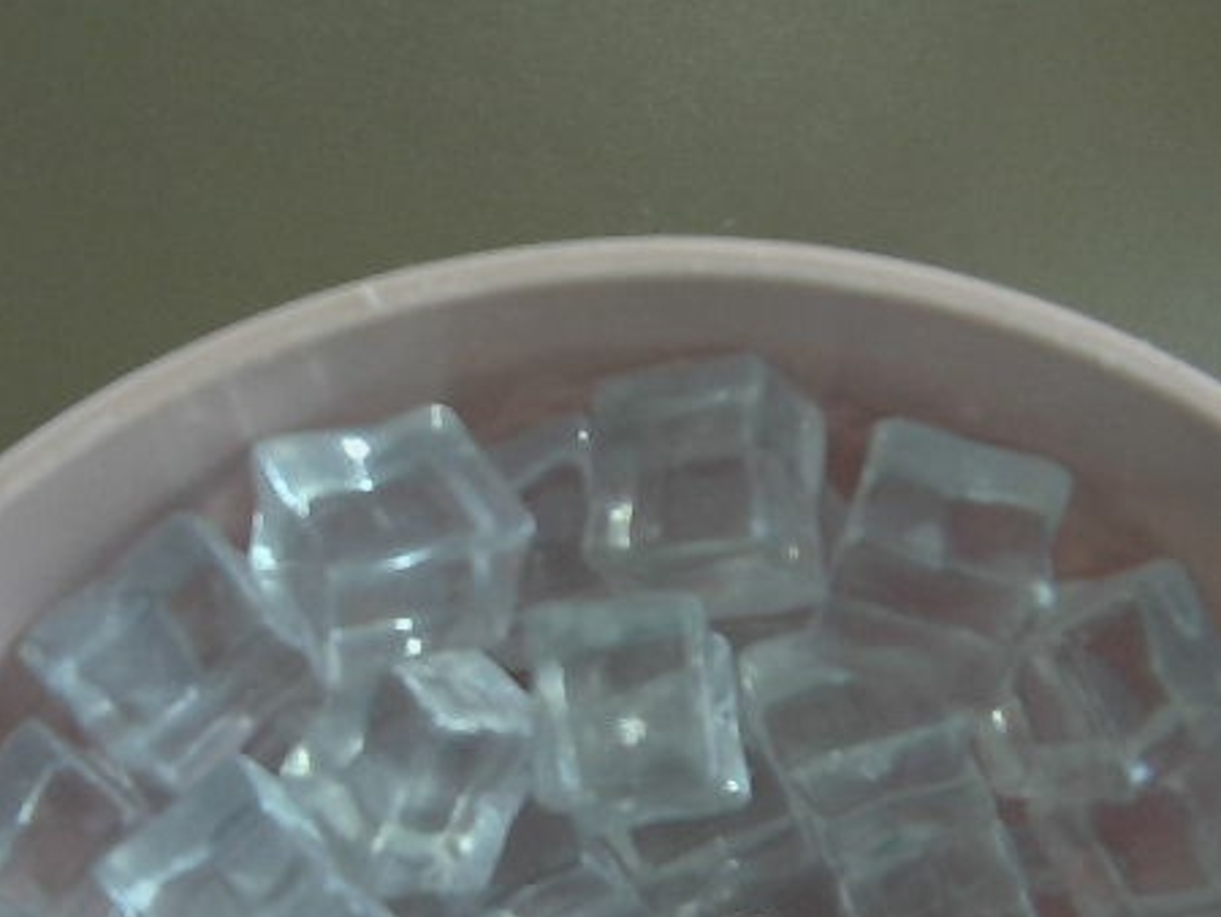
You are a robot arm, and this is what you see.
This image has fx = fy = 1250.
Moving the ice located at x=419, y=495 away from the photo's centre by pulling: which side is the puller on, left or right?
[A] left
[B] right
A
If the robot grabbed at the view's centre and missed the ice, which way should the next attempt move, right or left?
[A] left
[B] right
A
